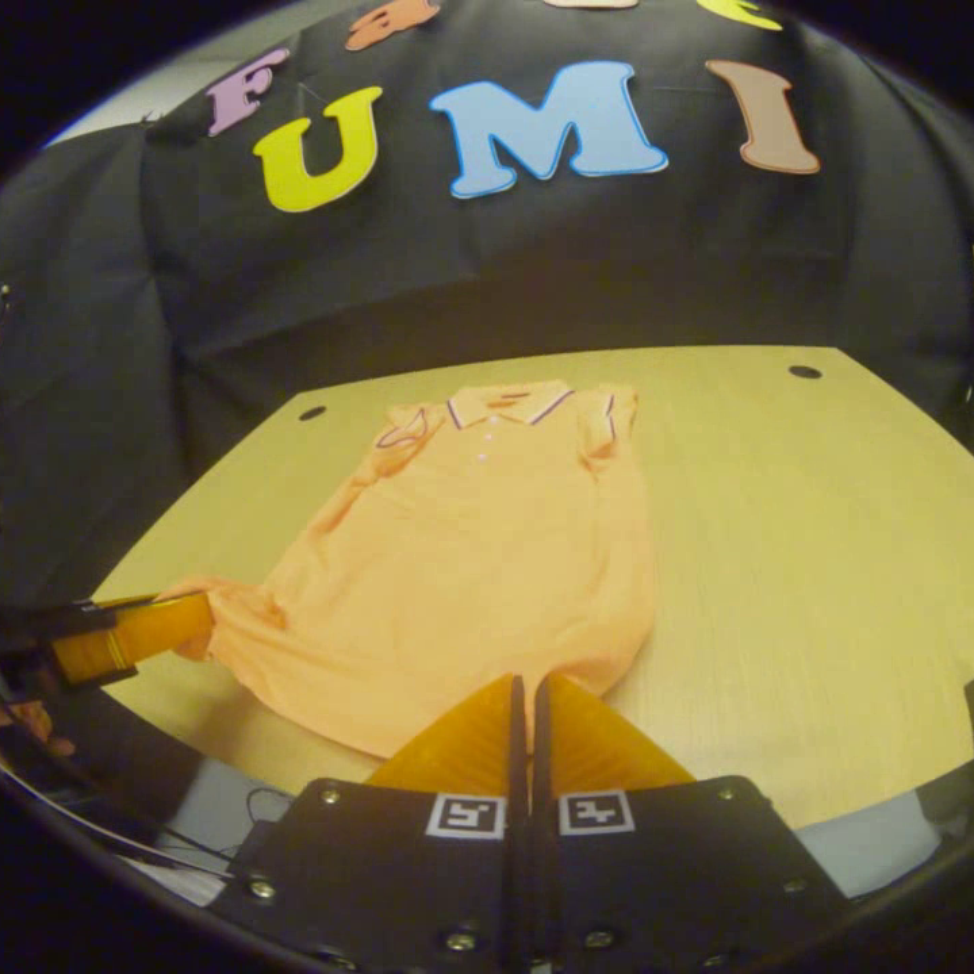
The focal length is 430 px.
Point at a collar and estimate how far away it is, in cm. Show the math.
Pixel: (526, 401)
Endpoints: (448, 409), (560, 400)
Apparent span = √((560 − 448)² + (409 − 400)²) = 112 px
Real span ≈ 15.3 cm
Distance from the camera = focal length × real span / apparent span = 430 × 15.3 / 112 = 58.7 cm
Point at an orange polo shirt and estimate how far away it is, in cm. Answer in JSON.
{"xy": [466, 570], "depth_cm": 33.4}
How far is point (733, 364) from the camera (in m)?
0.594
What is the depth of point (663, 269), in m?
0.577
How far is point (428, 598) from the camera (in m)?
0.315
